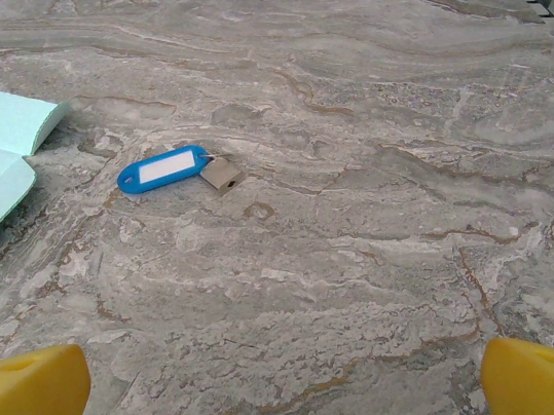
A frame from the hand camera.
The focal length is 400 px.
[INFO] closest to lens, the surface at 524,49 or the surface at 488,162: the surface at 488,162
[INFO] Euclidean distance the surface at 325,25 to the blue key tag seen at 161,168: 19.6 centimeters
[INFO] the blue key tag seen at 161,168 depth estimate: 21.1 centimeters
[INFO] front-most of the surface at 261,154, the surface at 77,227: the surface at 77,227
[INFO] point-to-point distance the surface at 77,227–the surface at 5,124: 9.8 centimeters
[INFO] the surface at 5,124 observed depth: 23.8 centimeters
